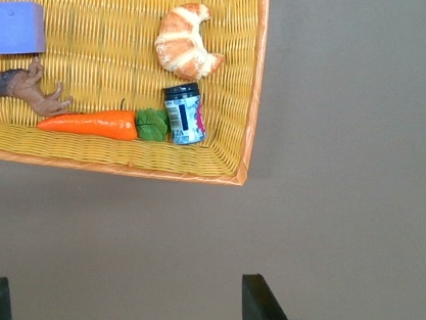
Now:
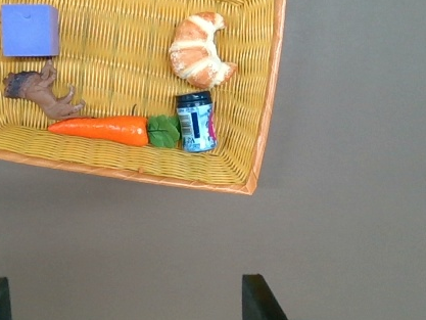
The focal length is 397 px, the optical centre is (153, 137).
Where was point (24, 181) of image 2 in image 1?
[15, 179]
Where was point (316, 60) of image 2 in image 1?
[303, 48]
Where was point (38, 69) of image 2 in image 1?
[25, 66]
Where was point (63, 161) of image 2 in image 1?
[53, 157]
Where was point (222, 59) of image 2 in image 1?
[208, 51]
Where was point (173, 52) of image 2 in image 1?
[158, 45]
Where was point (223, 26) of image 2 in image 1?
[208, 16]
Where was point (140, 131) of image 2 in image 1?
[128, 125]
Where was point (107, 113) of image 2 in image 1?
[96, 109]
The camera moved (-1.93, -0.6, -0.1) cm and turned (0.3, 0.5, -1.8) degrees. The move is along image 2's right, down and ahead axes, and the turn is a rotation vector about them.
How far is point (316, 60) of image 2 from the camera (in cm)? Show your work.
Same point in image 1: (303, 48)
Lens distortion: small
With the camera's turn undone = (303, 48) rotated by (-0.3, -0.5, 1.8) degrees = (302, 55)
Disparity in x = 302 - 316 = -14 px
Pixels from centre = 302 - 153 = 149 px
Depth = (focal length · move right - pixels from centre · move ahead) / disparity = (397 · (-1.93) - 149 · (-0.1)) / (-14) = (-766.21 - (-14.9)) / (-14) = -751.31 / (-14) = 53.7 cm
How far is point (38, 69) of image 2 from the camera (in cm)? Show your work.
Same point in image 1: (25, 66)
Lens distortion: small
With the camera's turn undone = (25, 66) rotated by (-0.3, -0.5, 1.8) degrees = (24, 64)
Disparity in x = 24 - 38 = -14 px
Pixels from centre = 24 - 153 = -129 px
Depth = (focal length · move right - pixels from centre · move ahead) / disparity = (397 · (-1.93) - (-129) · (-0.1)) / (-14) = (-766.21 - 12.9) / (-14) = -779.11 / (-14) = 55.7 cm
